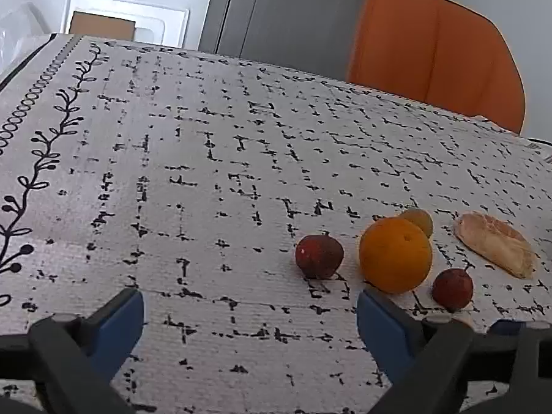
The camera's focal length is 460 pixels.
the dark red fruit at pixel column 319, row 255 est. width - 2.5 cm
true distance the small orange fruit at pixel column 395, row 247 to the speckled cloth at pixel column 98, row 170 - 17.3 cm
